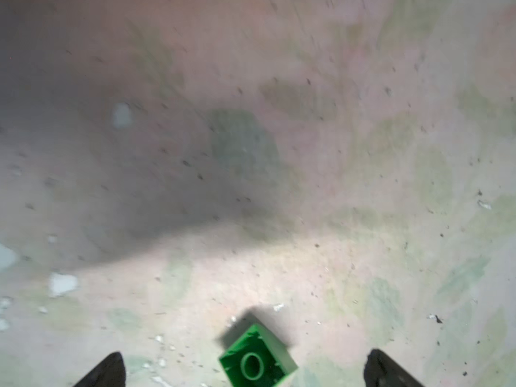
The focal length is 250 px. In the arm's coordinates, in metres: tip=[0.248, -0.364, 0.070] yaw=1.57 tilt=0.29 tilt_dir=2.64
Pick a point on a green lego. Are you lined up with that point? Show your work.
Green lego: at (256, 361)
Where the gripper would land: (228, 286)
Gap right in the picture: about 0.015 m
Gap up in the picture: about -0.040 m
Picture right, in the arm's axes = (cos(yaw), sin(yaw)) = (cos(1.57), sin(1.57)) = (0.001, 1.000)
Picture up, in the arm's axes = (-sin(yaw), cos(yaw)) = (-1.000, 0.001)
Move = gap right * picture right + gap up * picture up = 0.015 * (0.001, 1.000) + (-0.040) * (-1.000, 0.001) = (0.040, 0.015) m
Target = tip + move = (0.248, -0.364) + (0.040, 0.015) = (0.288, -0.349) m
Length of the move = sqrt(0.040^2 + 0.015^2) = 0.043 m
Lined up (within 0.02 m)? 0.043 >= 0.02, so no
